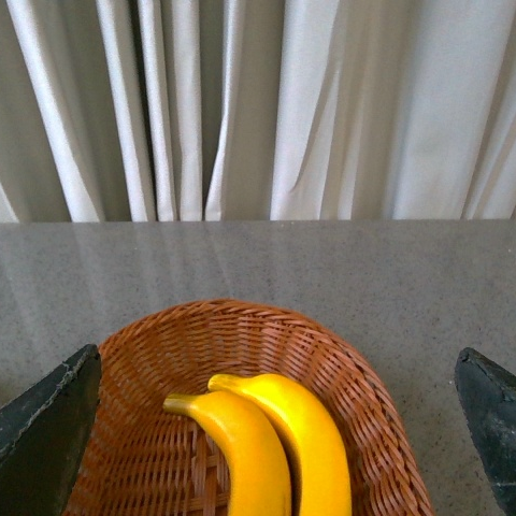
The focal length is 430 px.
**Question:** How far must the end effector move forward until its tips are level with the wicker basket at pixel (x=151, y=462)? Answer in a sentence.
**Answer:** Along the tool axis, the wicker basket sits beyond the tool tip by 4.6 in.

**Question:** Which way must you shift to be aligned with the wicker basket: left or right? Answer in a sentence.
**Answer:** The lateral correction needed for the wicker basket is to the left.

**Question:** What is the banana at pixel (x=305, y=429)'s position relative to the fingertips, in the tool frame? Answer in a sentence.
**Answer:** The gripper-frame move from the fingertips to the banana at pixel (x=305, y=429) is 1.3 in to the right, 6.5 in down and 4.4 in forward.

